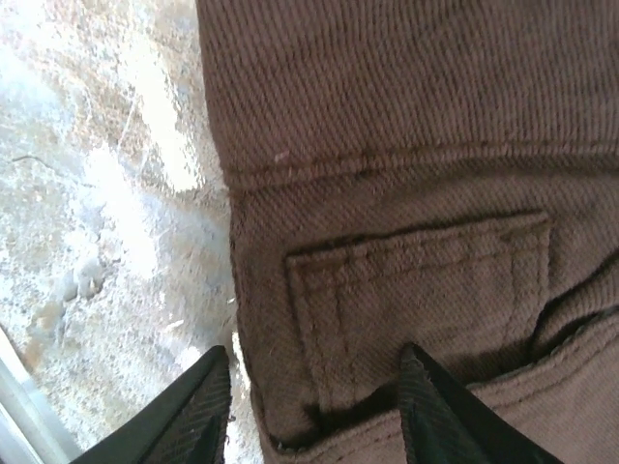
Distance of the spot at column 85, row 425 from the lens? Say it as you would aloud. Ten centimetres
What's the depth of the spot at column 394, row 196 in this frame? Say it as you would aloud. Eight centimetres
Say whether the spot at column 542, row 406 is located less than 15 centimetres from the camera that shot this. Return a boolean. True
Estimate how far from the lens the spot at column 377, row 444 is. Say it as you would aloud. Ten centimetres
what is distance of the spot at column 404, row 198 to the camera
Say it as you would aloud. Eight centimetres
